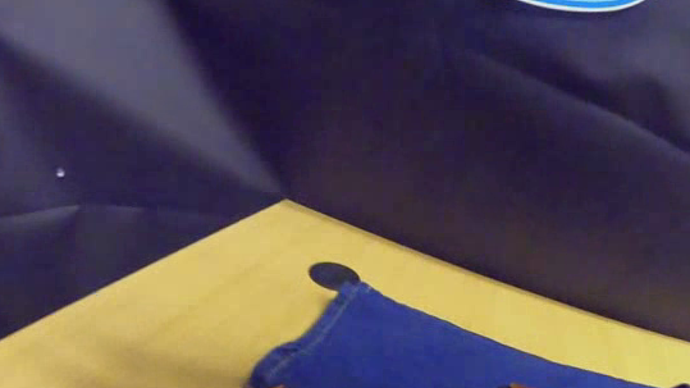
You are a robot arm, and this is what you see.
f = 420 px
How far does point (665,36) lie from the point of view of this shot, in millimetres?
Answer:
256
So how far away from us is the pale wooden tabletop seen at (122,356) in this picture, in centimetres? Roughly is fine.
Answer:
23
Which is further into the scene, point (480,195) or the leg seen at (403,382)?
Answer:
point (480,195)
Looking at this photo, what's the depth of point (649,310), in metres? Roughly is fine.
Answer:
0.38
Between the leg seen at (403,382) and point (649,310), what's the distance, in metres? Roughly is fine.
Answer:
0.34
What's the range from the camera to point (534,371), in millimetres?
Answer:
299
